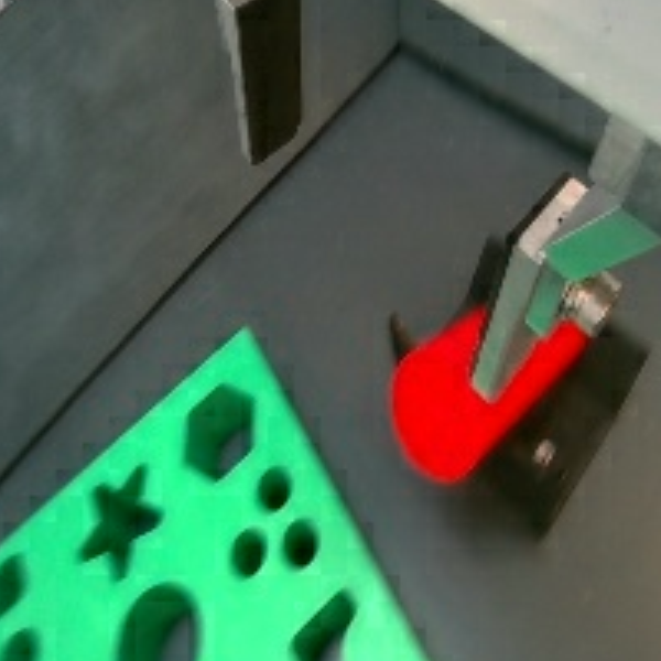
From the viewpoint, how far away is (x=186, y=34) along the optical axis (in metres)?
0.458

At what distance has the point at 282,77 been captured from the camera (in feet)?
0.508

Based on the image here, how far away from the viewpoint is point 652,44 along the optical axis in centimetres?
6.2

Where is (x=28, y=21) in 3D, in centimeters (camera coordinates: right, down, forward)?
(-24.3, -18.6, 41.7)

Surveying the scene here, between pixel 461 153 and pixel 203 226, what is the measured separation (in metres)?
0.238

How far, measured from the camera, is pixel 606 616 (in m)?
0.292

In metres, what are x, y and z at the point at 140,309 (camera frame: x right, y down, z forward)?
(-0.167, -0.014, 0.456)

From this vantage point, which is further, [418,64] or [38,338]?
[418,64]

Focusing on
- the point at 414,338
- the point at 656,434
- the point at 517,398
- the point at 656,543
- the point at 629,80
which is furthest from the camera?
the point at 414,338

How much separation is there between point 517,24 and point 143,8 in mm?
452

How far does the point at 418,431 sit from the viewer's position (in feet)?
0.827

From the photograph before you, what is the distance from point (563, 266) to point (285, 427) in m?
0.252

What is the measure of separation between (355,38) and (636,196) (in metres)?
0.473

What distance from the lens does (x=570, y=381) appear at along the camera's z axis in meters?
0.347

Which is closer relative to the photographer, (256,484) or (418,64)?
(256,484)

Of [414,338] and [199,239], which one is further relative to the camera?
[199,239]

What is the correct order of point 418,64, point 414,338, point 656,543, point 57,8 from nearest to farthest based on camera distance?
point 656,543
point 414,338
point 57,8
point 418,64

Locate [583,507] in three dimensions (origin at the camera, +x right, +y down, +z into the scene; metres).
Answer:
(0.158, 0.083, 0.319)

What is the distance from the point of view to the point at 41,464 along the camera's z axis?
42.5 cm

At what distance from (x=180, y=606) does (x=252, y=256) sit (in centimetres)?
23.1

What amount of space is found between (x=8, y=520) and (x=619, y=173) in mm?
464

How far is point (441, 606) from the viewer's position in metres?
0.314

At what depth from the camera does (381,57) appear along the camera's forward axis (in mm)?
528
